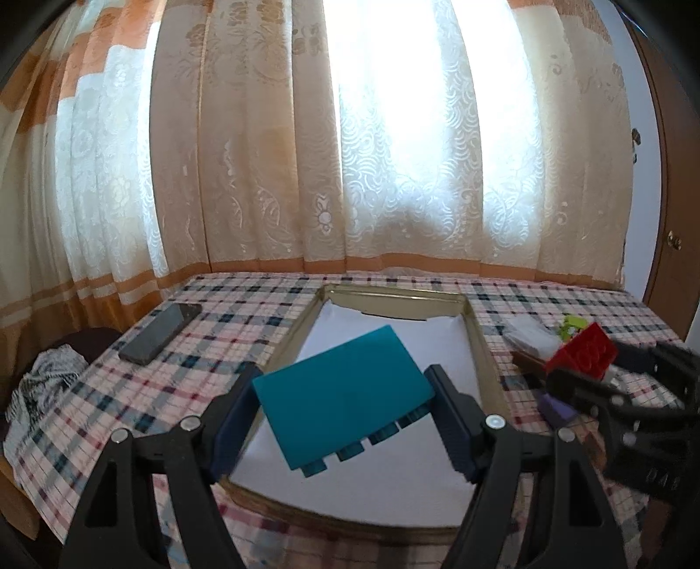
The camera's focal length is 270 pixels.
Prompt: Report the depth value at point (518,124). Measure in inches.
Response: 13.2in

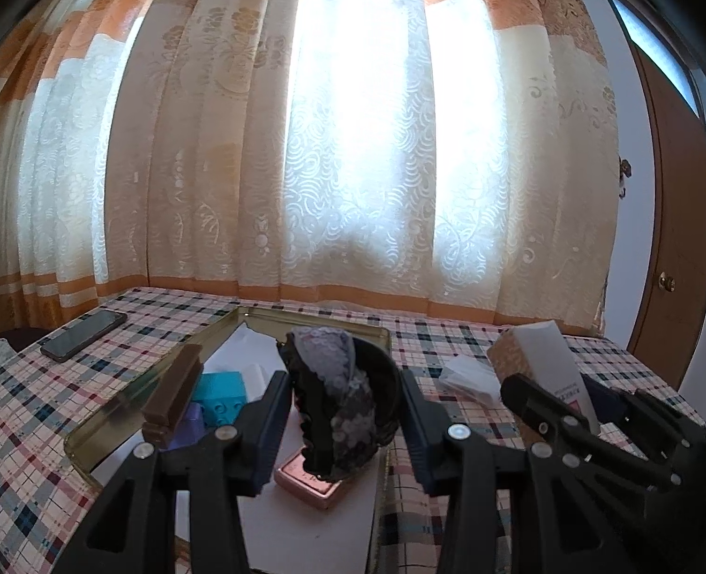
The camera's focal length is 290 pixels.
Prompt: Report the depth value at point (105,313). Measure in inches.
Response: 13.6in

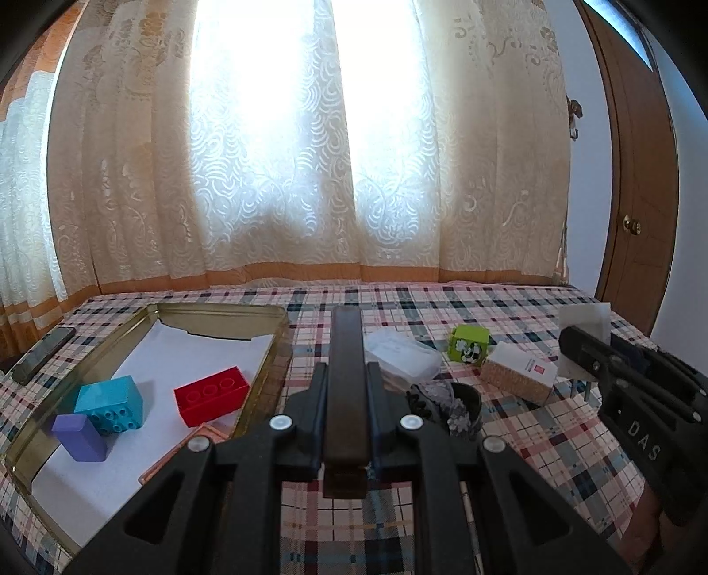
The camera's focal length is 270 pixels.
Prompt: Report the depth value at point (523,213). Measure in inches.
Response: 16.5in

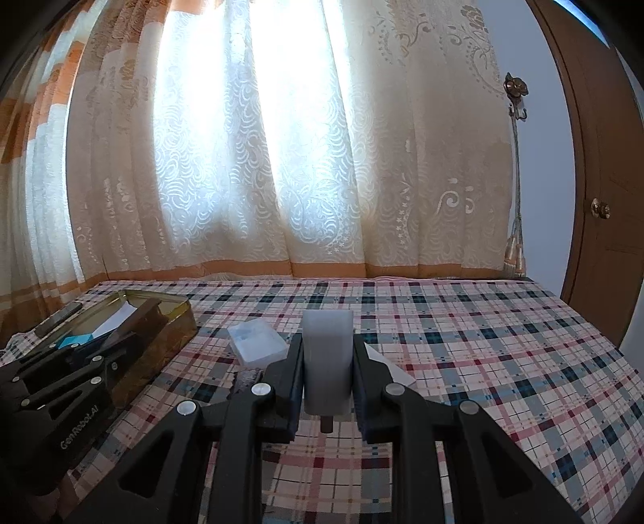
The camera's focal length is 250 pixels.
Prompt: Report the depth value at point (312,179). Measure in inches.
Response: 15.9in

